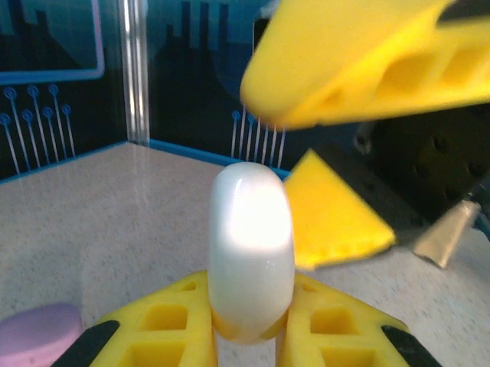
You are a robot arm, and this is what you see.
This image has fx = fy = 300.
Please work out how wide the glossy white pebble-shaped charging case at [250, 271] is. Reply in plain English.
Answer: The glossy white pebble-shaped charging case at [250, 271] measures 0.7 inches across.
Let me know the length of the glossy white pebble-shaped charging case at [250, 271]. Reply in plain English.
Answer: The length of the glossy white pebble-shaped charging case at [250, 271] is about 1.6 inches.
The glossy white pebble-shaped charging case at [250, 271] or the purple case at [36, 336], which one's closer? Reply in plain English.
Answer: Between the purple case at [36, 336] and the glossy white pebble-shaped charging case at [250, 271], the one more in the foreground is the glossy white pebble-shaped charging case.
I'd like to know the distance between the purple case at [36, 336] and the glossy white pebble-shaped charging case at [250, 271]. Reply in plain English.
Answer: The distance from the purple case at [36, 336] to the glossy white pebble-shaped charging case at [250, 271] is 9.1 inches.
